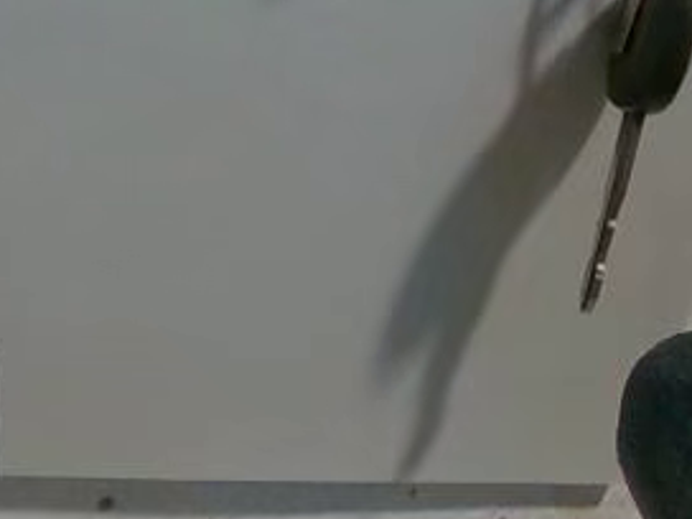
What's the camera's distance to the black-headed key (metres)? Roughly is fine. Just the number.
0.22
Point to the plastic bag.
not visible
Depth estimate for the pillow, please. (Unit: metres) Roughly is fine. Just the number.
can't see any pillow
